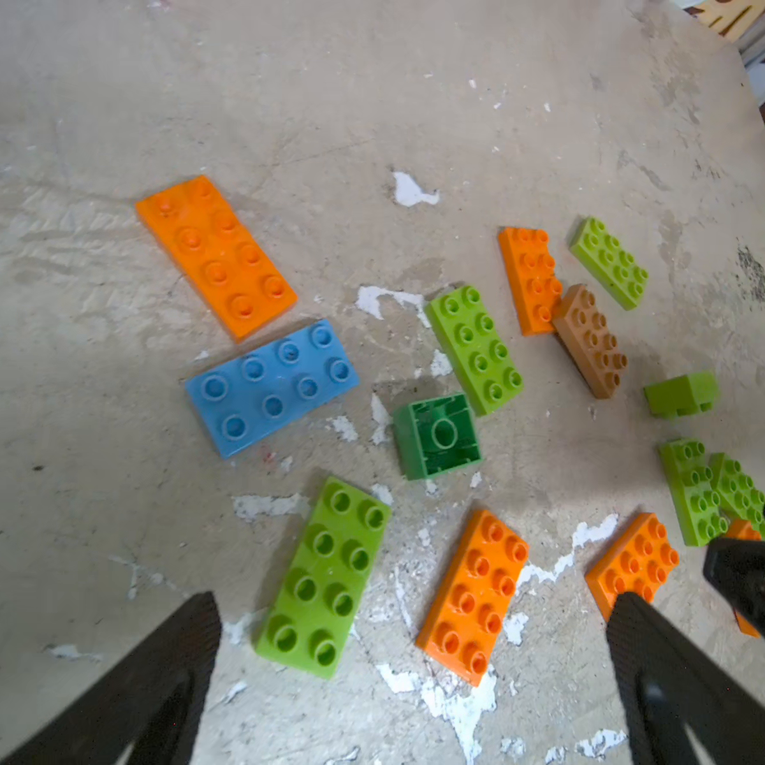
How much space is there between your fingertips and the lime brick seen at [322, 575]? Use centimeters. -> 8.3
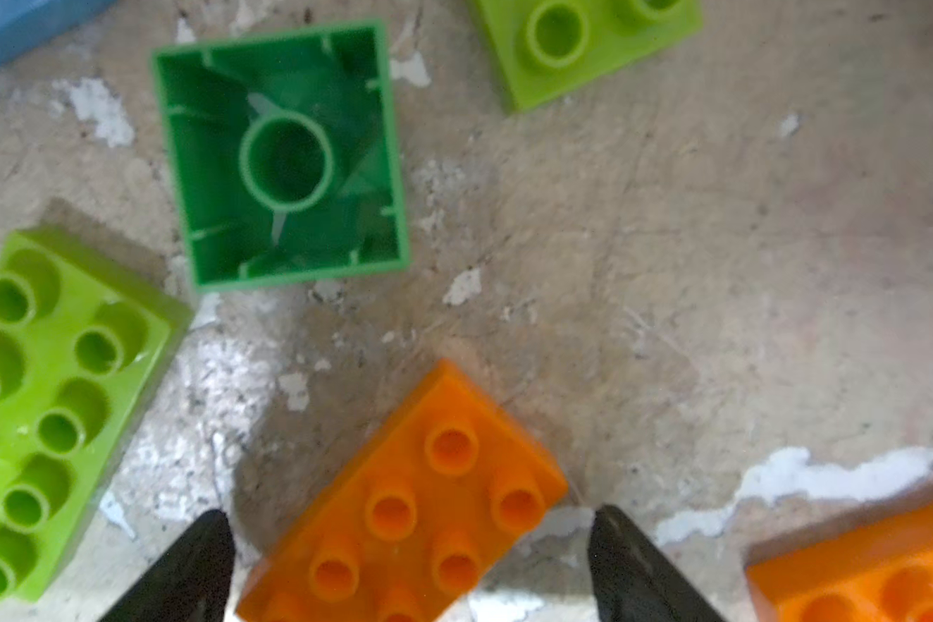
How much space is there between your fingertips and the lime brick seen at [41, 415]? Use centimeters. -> 7.0
